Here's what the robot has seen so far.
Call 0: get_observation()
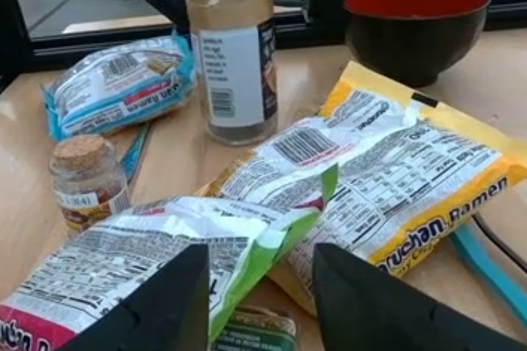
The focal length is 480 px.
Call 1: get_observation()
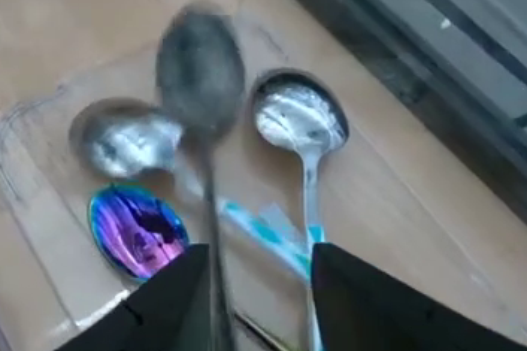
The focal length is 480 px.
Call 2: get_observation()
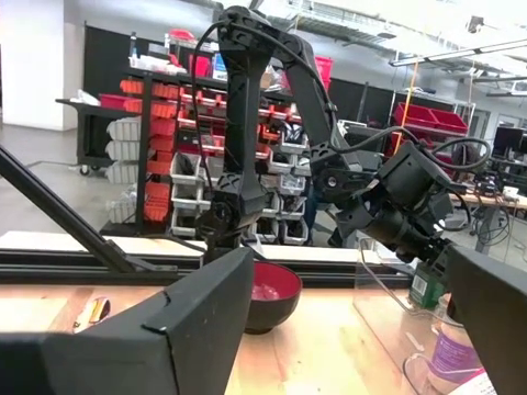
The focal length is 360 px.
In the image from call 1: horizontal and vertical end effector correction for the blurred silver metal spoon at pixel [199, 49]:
left by 1.7cm; up by 3.3cm
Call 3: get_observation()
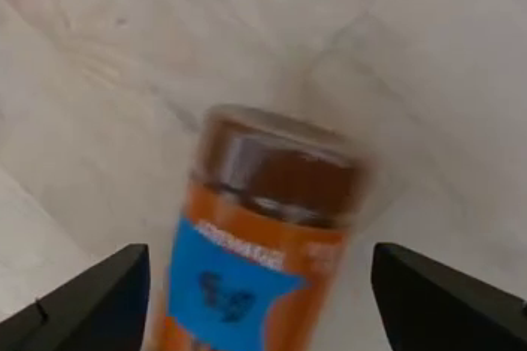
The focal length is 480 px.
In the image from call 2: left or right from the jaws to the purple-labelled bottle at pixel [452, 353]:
right
